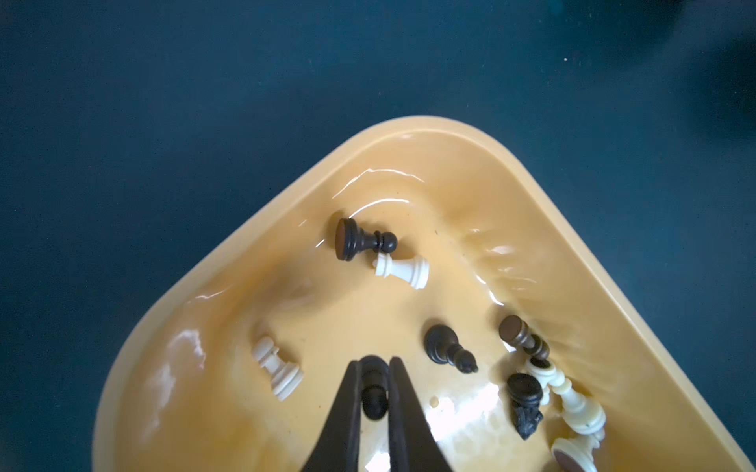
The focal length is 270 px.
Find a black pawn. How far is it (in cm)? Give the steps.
Location: (352, 240)
Edges: (335, 239), (397, 239)
Size in pixels = 397 - 335 = 62 px
True size ≈ 3.3 cm
Distance from the camera = focal length · true size / size in pixels = 270 · 3.3 / 62 = 14.4 cm
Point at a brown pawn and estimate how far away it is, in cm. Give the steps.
Location: (516, 335)
Edges: (501, 322), (549, 353)
Size in pixels = √((549 - 501)² + (353 - 322)²) = 57 px
True size ≈ 3.1 cm
Distance from the camera = focal length · true size / size in pixels = 270 · 3.1 / 57 = 14.7 cm
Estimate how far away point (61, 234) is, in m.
0.127
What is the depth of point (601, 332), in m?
0.115
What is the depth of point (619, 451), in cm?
14.6
